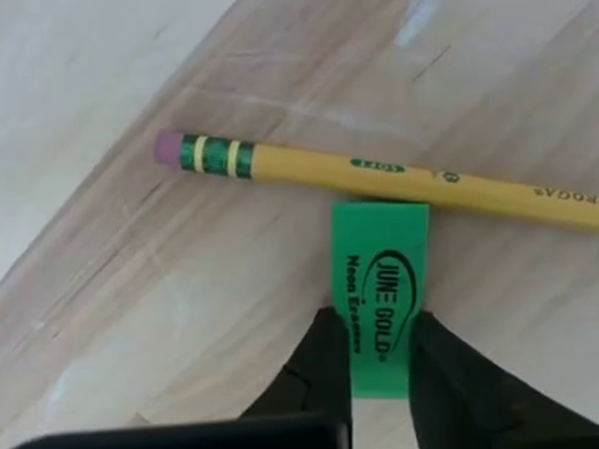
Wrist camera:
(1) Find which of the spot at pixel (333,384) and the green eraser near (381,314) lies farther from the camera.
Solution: It's the green eraser near (381,314).
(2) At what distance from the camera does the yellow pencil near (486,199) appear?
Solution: It's 8.1 centimeters away.
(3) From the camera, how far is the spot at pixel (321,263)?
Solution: Maybe 9.6 centimeters.
